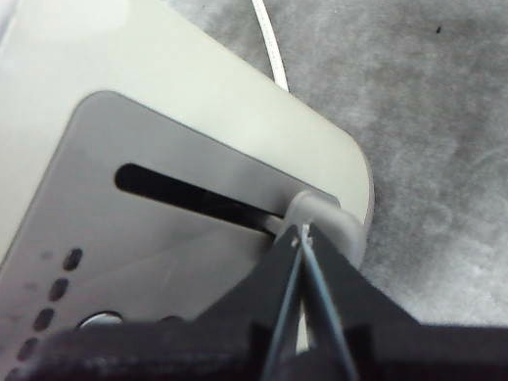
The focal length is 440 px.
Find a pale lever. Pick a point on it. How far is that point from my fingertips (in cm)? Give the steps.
Where the fingertips would meet: pixel (306, 258), depth ≈ 12.3 cm
Pale lever: pixel (320, 215), depth ≈ 13.6 cm
Ahead = object depth - fingertip depth = 13.6 - 12.3 = 1.3 cm
Right of the fingertips ≈ 0.4 cm
Down from the fingertips ≈ -1.0 cm
Straight-line distance = √(ahead² + right² + down²) = √(1.3² + 0.4² + (-1.0)²) = 1.7 cm
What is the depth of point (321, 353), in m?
0.091
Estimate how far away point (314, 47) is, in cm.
27.3
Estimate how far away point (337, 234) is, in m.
0.133
